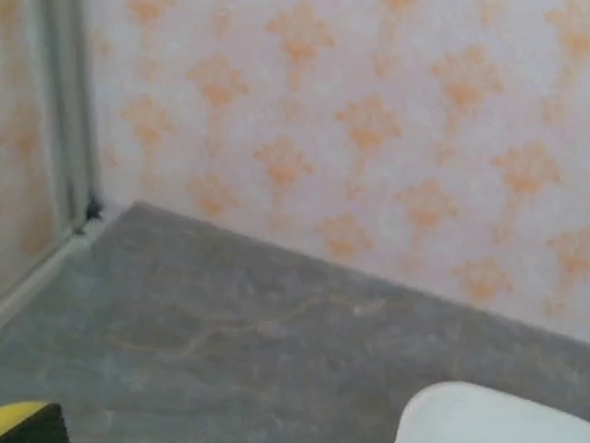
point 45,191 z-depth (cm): 61.2
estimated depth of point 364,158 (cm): 53.0
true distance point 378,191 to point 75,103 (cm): 30.1
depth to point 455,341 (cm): 52.8
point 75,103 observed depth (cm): 57.6
